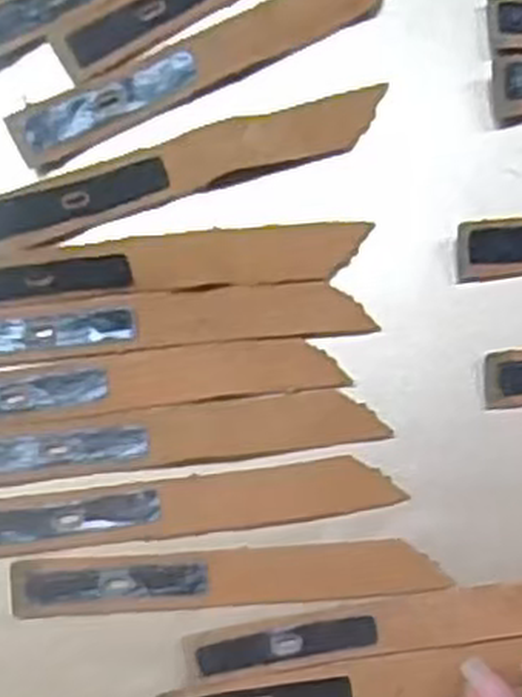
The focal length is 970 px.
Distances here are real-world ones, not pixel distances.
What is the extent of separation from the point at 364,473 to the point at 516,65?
0.129 meters

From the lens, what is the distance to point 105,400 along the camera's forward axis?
29.3 centimetres

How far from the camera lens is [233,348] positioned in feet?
0.964

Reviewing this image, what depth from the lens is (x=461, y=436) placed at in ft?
0.952

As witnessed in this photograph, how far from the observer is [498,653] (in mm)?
279

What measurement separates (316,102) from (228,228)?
4.6 cm

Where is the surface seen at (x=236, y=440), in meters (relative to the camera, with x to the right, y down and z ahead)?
(-0.007, 0.028, 0.291)

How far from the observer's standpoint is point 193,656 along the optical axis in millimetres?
278

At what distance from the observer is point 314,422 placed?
11.42 inches

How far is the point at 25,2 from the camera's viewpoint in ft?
1.005

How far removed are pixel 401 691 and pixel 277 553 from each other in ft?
0.182

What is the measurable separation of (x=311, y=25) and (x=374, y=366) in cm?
10.2

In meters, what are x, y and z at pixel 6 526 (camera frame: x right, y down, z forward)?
(-0.074, 0.053, 0.286)

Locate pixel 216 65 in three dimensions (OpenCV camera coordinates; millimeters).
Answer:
(-12, -81, 304)

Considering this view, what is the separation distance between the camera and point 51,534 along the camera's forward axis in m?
0.287

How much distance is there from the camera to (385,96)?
11.93 inches

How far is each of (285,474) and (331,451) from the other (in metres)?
0.015

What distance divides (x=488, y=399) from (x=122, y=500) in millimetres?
114
